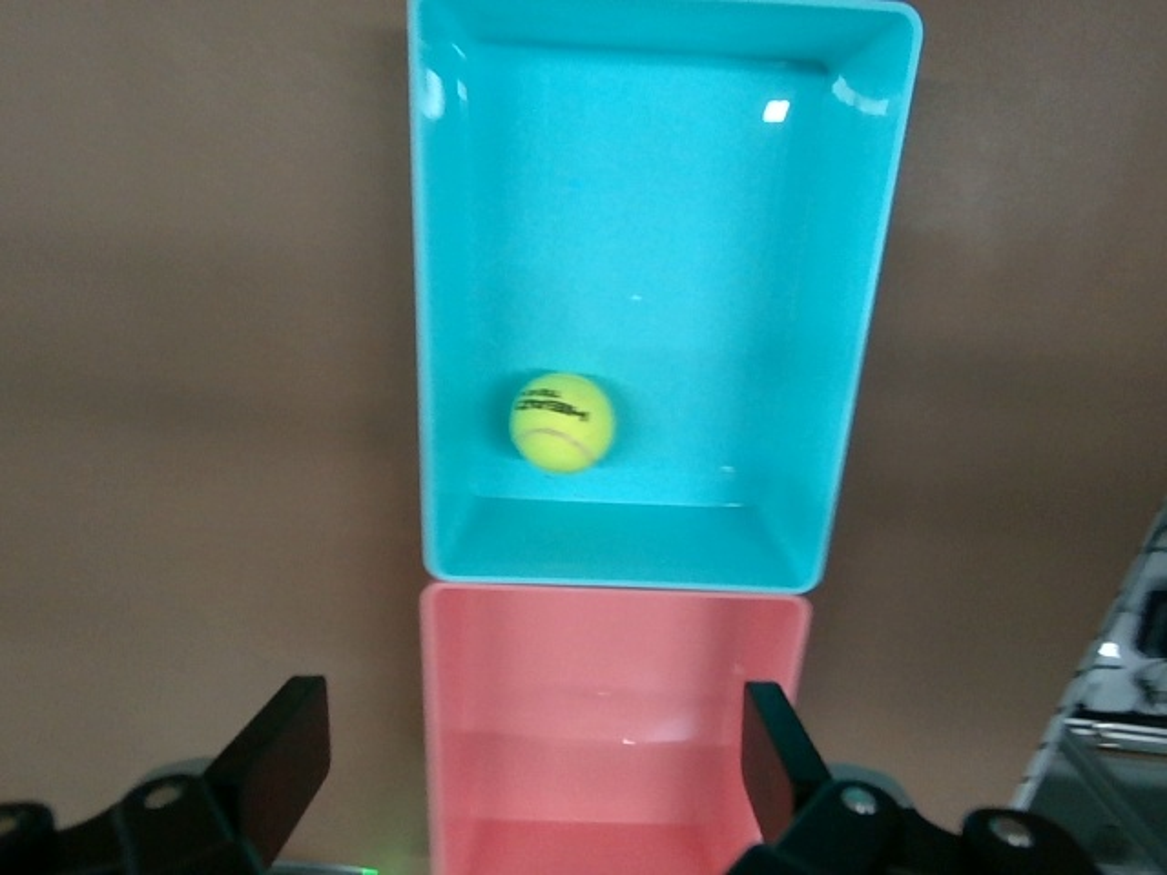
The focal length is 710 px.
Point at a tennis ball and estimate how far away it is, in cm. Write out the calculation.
Location: (560, 422)
Opposite edges: (509, 422), (615, 422)
Span in pixels = 615 − 509 = 106 px
Physical span ≈ 6.7 cm
Distance = focal length × physical span / span in pixels = 710 × 6.7 / 106 = 44.9 cm
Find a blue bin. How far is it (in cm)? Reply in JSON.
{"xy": [436, 363], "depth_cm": 37.4}
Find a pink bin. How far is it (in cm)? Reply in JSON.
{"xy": [620, 730], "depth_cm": 59.0}
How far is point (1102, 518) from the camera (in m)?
0.530
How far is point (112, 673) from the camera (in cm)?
54.8
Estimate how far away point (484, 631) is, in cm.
54.7
